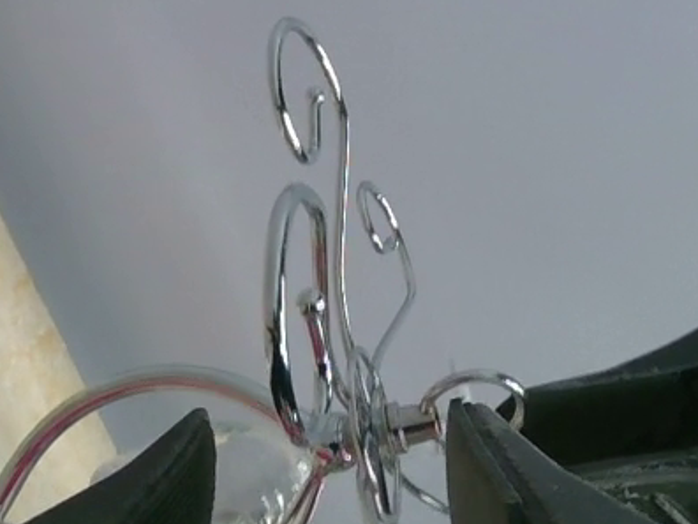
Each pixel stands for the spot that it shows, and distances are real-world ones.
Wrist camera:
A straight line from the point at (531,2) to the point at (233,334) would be 0.404 m long.
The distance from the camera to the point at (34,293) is 0.668 m.
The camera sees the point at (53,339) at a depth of 0.673 m.
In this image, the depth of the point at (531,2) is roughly 0.652 m.
